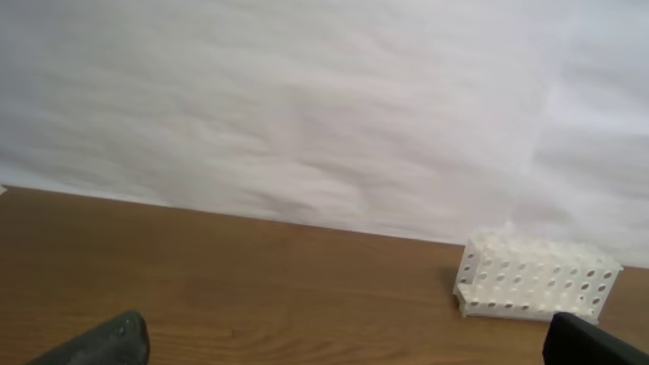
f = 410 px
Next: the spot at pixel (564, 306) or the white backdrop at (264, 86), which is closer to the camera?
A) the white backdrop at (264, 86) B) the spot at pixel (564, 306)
B
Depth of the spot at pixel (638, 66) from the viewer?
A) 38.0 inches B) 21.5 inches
B
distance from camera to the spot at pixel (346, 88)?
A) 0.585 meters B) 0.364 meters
A
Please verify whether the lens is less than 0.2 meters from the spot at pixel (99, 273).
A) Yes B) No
B
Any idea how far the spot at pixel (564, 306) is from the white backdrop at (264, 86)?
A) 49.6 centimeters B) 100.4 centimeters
A
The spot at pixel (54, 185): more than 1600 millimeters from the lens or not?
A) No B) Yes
A
